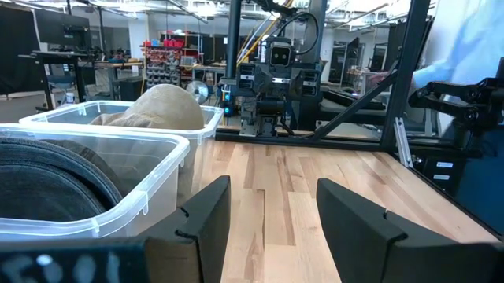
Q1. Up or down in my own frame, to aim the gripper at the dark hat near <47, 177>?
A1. Move down.

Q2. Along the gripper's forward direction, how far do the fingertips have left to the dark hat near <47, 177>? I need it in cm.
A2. Still 9.9 cm.

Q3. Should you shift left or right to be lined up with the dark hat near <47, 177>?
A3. The dark hat near <47, 177>? left.

